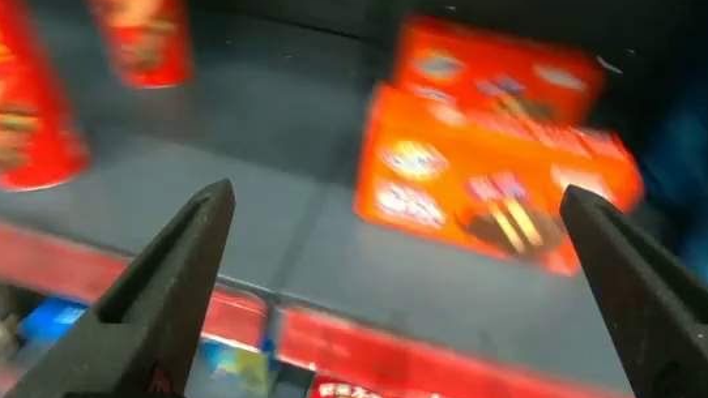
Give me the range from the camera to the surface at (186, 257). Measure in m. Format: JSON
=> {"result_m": 0.091}
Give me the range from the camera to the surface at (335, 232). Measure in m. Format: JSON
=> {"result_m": 0.341}
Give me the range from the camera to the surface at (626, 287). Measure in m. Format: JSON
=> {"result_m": 0.089}
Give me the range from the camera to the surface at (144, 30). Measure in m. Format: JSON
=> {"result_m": 0.418}
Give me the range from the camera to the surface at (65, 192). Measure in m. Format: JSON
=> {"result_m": 0.347}
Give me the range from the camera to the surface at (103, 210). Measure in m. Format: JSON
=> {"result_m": 0.336}
